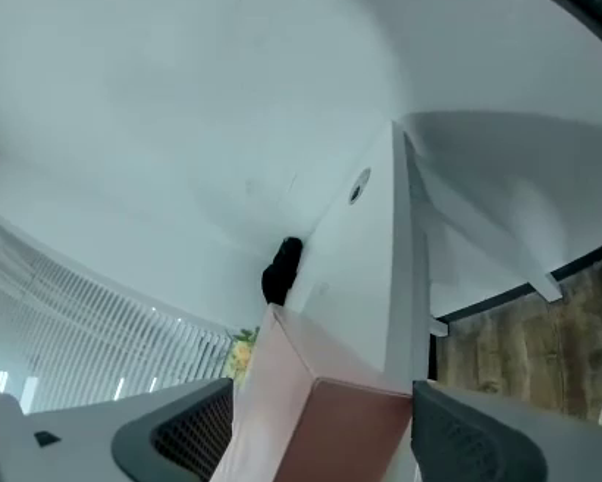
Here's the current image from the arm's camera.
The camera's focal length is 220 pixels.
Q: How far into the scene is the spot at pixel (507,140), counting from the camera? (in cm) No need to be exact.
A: 29 cm
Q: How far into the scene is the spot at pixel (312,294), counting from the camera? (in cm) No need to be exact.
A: 37 cm
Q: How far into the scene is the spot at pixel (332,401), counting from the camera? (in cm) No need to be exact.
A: 7 cm
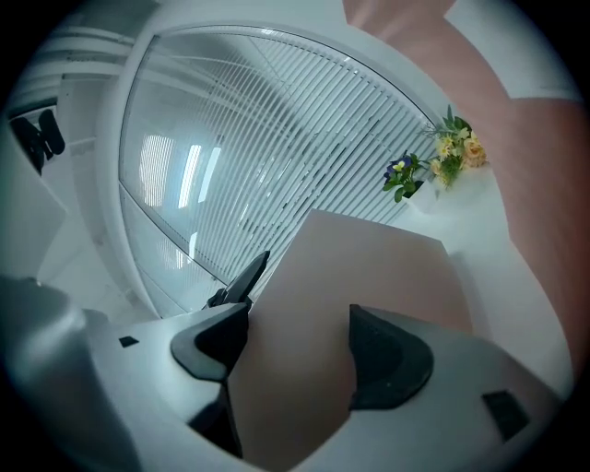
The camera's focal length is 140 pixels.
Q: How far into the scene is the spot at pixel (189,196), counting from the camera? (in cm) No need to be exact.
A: 54 cm
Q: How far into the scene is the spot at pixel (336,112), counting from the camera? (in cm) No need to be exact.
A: 32 cm
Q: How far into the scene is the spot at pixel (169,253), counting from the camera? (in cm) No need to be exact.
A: 74 cm
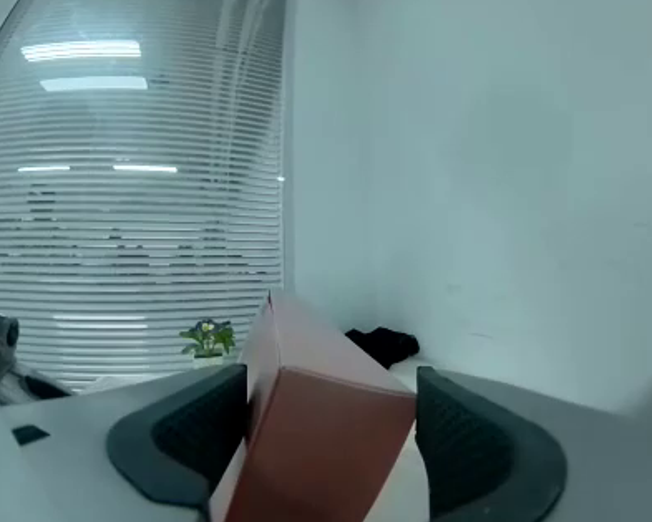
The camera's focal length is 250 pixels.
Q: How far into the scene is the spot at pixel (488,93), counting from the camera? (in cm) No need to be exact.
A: 40 cm
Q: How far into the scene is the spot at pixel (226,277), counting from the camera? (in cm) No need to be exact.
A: 66 cm
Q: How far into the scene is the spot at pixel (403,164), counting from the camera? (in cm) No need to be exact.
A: 66 cm
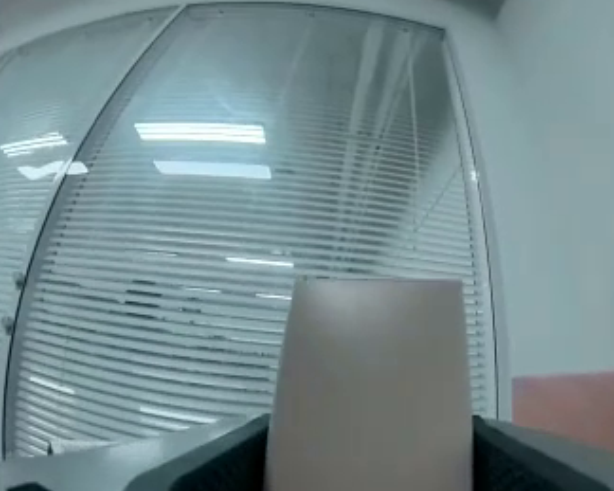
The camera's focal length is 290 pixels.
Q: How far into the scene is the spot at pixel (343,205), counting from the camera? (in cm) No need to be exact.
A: 65 cm
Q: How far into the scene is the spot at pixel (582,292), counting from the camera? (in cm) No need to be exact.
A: 50 cm
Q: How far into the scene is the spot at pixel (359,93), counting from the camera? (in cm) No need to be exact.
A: 81 cm
